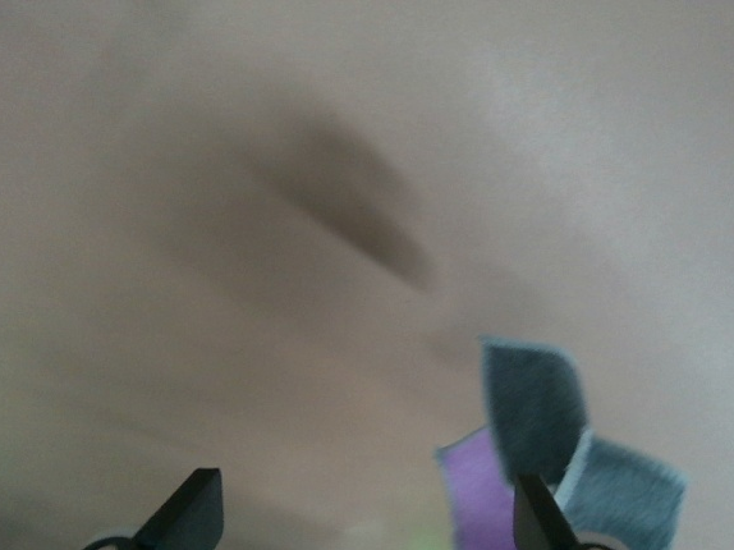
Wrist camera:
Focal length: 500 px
Along the direction of approach, how far does the towel at (537, 403) lie ahead of the tips? I need it in inches. Digits only. 4.5
In tool terms, how much left/right and up/down until the tool tip points at the towel at (537, 403)? I need it in inches. Digits only. Positive means left and down. [-3.4, 0.0]
